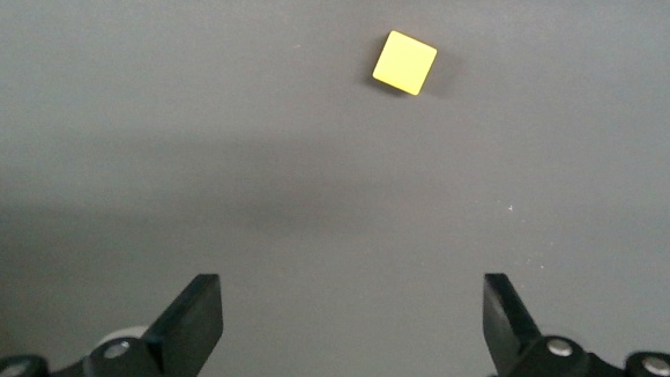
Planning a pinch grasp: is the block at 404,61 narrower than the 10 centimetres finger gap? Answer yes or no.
Yes.
